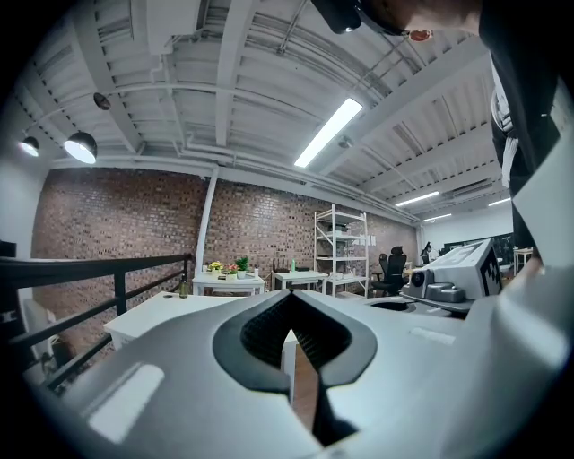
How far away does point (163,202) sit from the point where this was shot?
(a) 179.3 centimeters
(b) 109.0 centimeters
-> a
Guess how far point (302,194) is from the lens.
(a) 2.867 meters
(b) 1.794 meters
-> a
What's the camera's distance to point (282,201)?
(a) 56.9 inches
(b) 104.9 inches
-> b
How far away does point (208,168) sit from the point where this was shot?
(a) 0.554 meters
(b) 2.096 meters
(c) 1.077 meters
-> b
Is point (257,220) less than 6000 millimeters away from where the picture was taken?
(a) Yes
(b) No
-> a
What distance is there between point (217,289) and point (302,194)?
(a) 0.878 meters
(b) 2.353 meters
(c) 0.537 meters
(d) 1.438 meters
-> b
